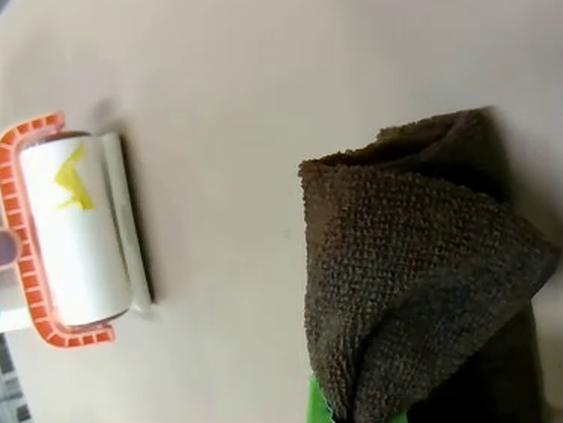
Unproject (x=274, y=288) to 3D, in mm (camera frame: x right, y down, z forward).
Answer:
(-3, 35, 247)

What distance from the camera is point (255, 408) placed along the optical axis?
27.9 centimetres

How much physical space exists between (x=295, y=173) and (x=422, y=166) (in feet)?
0.308

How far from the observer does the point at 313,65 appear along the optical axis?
0.674 ft

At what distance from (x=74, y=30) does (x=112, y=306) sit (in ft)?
0.625

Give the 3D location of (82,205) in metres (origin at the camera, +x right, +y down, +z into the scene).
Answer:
(-0.112, -0.004, 0.295)

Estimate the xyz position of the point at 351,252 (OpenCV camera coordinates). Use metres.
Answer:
(0.015, 0.009, 0.120)

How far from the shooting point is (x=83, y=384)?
1.568ft

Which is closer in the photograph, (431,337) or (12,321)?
(431,337)

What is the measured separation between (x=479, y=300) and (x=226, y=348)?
19.0 centimetres

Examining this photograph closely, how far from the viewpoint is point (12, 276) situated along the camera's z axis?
1.003 feet

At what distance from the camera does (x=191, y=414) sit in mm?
332

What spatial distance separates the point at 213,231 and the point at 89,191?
0.081 meters

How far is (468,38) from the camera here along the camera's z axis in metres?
0.158

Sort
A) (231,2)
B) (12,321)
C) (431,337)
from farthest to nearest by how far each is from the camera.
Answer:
1. (12,321)
2. (231,2)
3. (431,337)

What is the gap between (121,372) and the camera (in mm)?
402

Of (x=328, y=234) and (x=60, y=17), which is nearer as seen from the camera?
(x=328, y=234)

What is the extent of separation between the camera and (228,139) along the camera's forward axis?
0.250 meters

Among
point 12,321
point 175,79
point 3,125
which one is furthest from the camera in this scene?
point 3,125

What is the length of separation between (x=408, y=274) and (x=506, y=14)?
8.8cm

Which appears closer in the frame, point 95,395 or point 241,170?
point 241,170

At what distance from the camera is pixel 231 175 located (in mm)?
254
